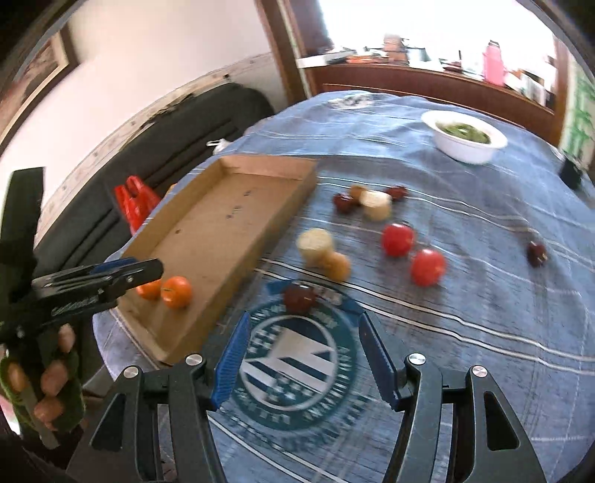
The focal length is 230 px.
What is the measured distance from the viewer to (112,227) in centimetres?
88.2

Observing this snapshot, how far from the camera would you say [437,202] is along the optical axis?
0.792ft

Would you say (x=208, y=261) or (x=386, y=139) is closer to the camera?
(x=208, y=261)

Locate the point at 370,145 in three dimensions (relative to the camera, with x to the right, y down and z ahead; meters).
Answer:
(0.116, -0.191, 0.353)

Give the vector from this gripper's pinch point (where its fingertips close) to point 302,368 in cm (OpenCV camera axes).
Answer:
(-0.2, 5.5, 4.2)

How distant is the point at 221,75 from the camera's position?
1.079 meters

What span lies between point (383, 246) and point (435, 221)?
0.080 meters

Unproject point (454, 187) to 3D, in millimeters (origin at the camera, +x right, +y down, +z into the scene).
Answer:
(203, -92, 249)

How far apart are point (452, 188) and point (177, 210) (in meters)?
0.419

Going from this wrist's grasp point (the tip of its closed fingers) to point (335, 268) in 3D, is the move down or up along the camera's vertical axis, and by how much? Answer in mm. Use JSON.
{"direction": "up", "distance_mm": 25}

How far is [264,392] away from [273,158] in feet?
1.016

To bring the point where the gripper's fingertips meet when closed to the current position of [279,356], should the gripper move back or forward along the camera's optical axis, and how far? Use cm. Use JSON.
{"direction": "forward", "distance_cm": 5.2}

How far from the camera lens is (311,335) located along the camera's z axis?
0.188 m

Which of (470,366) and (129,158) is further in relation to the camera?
(129,158)

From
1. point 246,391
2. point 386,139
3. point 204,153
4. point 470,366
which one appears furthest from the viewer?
point 204,153

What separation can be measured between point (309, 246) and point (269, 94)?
62.18 inches

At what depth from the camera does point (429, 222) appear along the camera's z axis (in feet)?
0.748

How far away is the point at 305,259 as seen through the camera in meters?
0.222

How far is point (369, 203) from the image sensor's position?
0.779 feet

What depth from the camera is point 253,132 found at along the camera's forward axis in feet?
1.564

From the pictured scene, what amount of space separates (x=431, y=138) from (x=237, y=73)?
1.451 metres

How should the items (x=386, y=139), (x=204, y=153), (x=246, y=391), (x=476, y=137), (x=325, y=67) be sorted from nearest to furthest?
(x=246, y=391)
(x=476, y=137)
(x=386, y=139)
(x=325, y=67)
(x=204, y=153)

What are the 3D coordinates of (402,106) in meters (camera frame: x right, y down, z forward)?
(0.256, -0.386, 0.456)

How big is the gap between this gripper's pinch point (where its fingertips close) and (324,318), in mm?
70

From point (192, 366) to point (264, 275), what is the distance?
17.0cm

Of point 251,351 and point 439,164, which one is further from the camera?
point 439,164

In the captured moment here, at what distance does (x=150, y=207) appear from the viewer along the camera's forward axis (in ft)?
3.015
